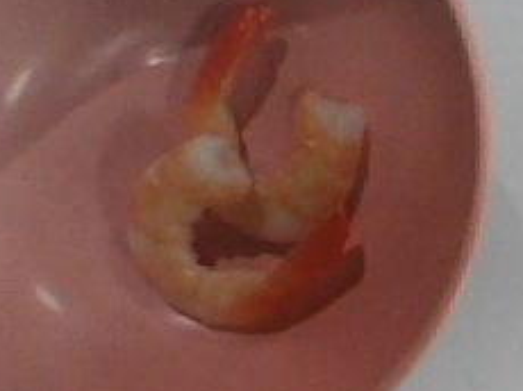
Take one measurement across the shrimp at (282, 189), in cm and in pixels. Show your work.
Actual size ~ 4.1 cm
Endpoints: (187, 140), (348, 223)
Size in the image = sqrt((348 - 187)**2 + (223 - 140)**2) = 181 px
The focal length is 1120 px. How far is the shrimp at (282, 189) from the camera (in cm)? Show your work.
Distance = focal length * actual size / size in the image = 1120 * 4.1 / 181 = 25.4 cm
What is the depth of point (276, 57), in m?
0.258
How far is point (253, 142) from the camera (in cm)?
25.8
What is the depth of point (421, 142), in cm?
23.8
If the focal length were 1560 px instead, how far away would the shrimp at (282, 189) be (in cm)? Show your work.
Distance = focal length * actual size / size in the image = 1560 * 4.1 / 181 = 35.3 cm
